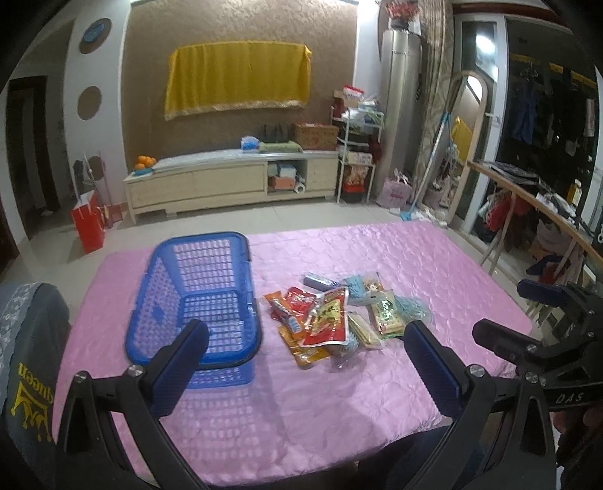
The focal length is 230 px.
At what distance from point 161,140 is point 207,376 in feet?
6.509

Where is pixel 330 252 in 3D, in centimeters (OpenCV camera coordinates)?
(6.7, 0.0, 60.5)

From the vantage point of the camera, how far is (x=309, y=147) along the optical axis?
170.0cm

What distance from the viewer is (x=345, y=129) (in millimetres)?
1633

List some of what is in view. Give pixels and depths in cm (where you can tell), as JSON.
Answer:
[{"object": "pink tablecloth", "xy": [433, 271], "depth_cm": 56.0}, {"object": "empty blue plastic basket", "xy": [204, 294], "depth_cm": 44.8}, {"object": "cream cabinet", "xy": [234, 181], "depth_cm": 159.6}, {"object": "red bag", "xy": [89, 226]}, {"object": "wooden rack", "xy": [528, 196]}]

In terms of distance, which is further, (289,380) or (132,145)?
(132,145)

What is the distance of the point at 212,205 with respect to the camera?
1.642 m

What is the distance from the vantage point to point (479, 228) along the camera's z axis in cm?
165.2

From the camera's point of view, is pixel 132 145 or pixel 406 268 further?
pixel 132 145

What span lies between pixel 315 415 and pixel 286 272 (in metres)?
0.324

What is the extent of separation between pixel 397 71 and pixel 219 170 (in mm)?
1671

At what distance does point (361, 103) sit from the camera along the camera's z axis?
5.117 ft

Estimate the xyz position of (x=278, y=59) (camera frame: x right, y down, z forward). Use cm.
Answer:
(-21.2, -153.0, 134.2)

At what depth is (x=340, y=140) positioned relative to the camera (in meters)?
1.701

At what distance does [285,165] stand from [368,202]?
31.84 inches

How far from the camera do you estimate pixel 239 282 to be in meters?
0.451

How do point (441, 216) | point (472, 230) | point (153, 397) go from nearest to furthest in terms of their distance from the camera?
point (153, 397), point (472, 230), point (441, 216)

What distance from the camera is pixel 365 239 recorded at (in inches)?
26.37
